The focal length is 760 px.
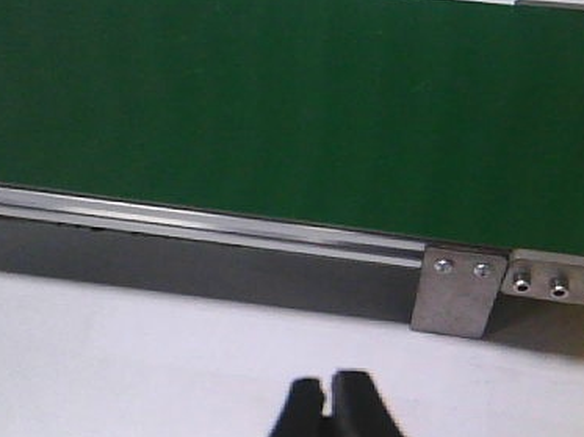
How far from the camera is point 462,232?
0.991ft

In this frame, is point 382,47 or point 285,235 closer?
point 285,235

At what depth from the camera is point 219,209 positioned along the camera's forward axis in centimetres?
31.3

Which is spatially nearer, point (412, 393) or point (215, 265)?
point (412, 393)

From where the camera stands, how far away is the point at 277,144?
33.3 centimetres

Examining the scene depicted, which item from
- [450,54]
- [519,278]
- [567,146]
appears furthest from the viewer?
[450,54]

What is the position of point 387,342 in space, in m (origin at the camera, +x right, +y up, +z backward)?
(0.044, -0.058, -0.354)

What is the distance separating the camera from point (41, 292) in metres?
0.377

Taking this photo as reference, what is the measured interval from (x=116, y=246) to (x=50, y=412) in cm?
8.7

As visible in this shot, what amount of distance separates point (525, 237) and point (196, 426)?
161mm

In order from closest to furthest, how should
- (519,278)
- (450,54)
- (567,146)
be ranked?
(519,278), (567,146), (450,54)

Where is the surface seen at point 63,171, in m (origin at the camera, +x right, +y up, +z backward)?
(-0.095, 0.020, -0.327)

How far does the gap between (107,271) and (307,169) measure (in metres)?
0.121

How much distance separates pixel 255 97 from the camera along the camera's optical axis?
34.9 centimetres

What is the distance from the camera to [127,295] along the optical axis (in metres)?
0.374

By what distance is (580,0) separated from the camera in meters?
0.490

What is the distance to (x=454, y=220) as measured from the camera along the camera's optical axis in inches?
12.04

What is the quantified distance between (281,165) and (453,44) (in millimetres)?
110

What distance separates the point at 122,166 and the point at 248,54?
85 mm

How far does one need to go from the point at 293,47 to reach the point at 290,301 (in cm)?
12.1

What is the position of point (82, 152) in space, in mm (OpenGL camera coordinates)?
(-89, 28, -333)

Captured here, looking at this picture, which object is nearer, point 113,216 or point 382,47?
point 113,216

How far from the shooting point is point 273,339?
0.358m
